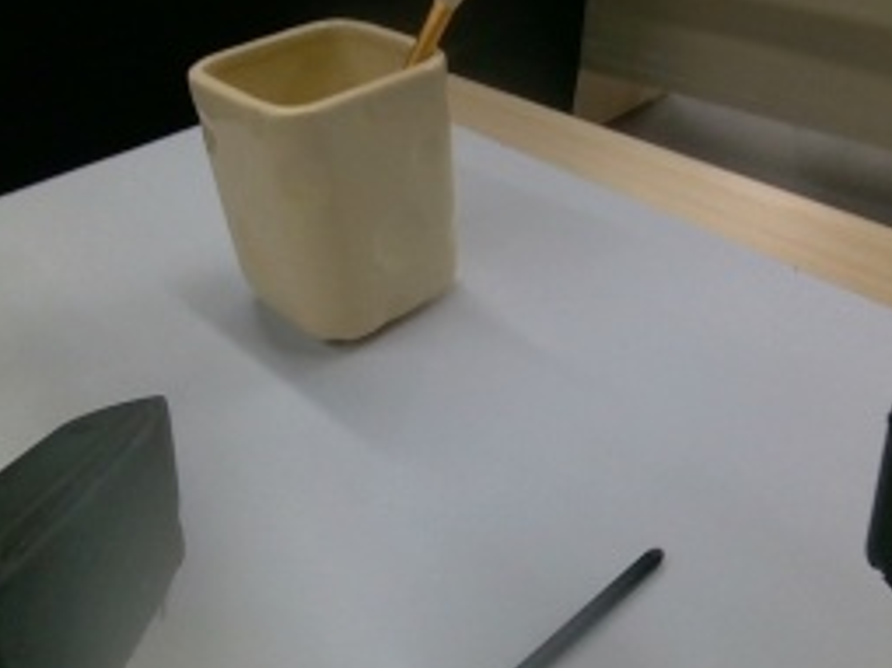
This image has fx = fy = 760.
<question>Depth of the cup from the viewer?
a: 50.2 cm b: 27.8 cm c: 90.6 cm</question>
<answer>b: 27.8 cm</answer>
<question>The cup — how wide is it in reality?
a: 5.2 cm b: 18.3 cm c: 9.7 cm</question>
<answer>c: 9.7 cm</answer>
